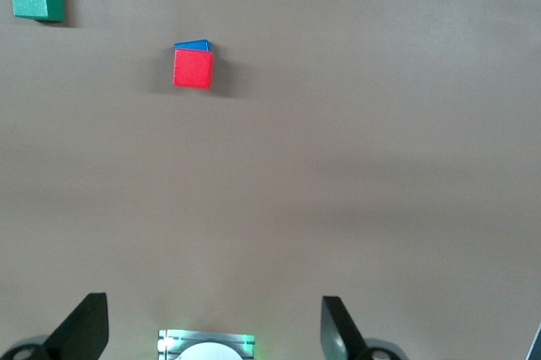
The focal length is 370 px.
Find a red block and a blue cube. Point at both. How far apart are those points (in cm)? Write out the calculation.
Red block: at (193, 68), depth ≈ 49.4 cm
Blue cube: at (193, 45), depth ≈ 52.7 cm
Gap in the image plane ≈ 4.3 cm
Depth gap = 52.7 − 49.4 = 3.3 cm
Total distance = √(gap in the image plane² + depth gap²) = √(4.3² + 3.3²) = 5.4 cm
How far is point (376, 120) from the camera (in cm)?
60.7
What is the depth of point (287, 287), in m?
0.70
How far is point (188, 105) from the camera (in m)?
0.60
